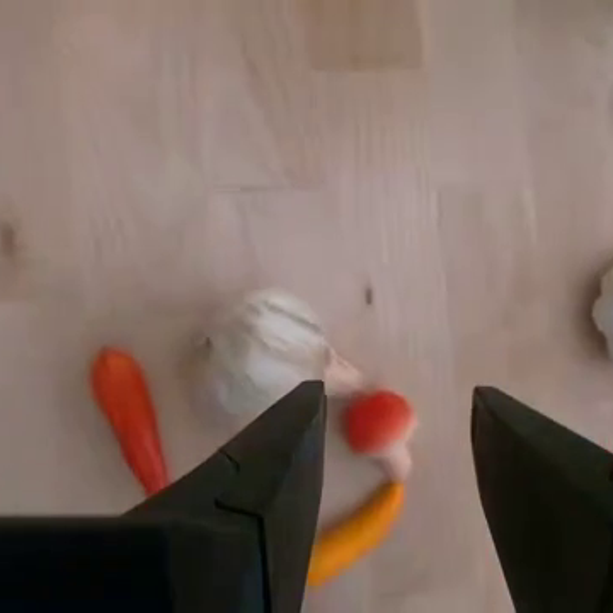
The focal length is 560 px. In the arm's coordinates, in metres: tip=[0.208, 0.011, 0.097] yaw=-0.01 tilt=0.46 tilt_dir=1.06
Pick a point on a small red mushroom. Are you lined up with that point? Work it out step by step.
Small red mushroom: at (383, 423)
Going straight down, the gripper lands at: (314, 370)
Gap right in the picture ≈ 0.022 m
Gap up in the picture ≈ -0.019 m
Picture right, in the arm's axes = (cos(yaw), sin(yaw)) = (cos(-0.01), sin(-0.01)) = (1.000, -0.010)
Picture up, in the arm's axes = (-sin(yaw), cos(yaw)) = (0.010, 1.000)
Move = gap right · picture right + gap up · picture up = 0.022 · (1.000, -0.010) + (-0.019) · (0.010, 1.000) = (0.022, -0.019) m
Goal = tip + move = (0.208, 0.011) + (0.022, -0.019) = (0.230, -0.008) m
Length of the move = √(0.022² + (-0.019)²) = 0.029 m
Lined up (within 0.02 m)? 0.029 ≥ 0.02, so no
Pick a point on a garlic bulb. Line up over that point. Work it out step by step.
Garlic bulb: at (259, 348)
Going straight down, the gripper lands at: (314, 370)
Gap right in the picture ≈ -0.024 m
Gap up in the picture ≈ 0.010 m
Picture right, in the arm's axes = (cos(yaw), sin(yaw)) = (cos(-0.01), sin(-0.01)) = (1.000, -0.010)
Picture up, in the arm's axes = (-sin(yaw), cos(yaw)) = (0.010, 1.000)
Move = gap right · picture right + gap up · picture up = -0.024 · (1.000, -0.010) + 0.010 · (0.010, 1.000) = (-0.024, 0.010) m
Goal = tip + move = (0.208, 0.011) + (-0.024, 0.010) = (0.184, 0.021) m
Length of the move = √((-0.024)² + 0.010²) = 0.026 m
Lined up to begin with (within 0.02 m)? 0.026 ≥ 0.02, so no
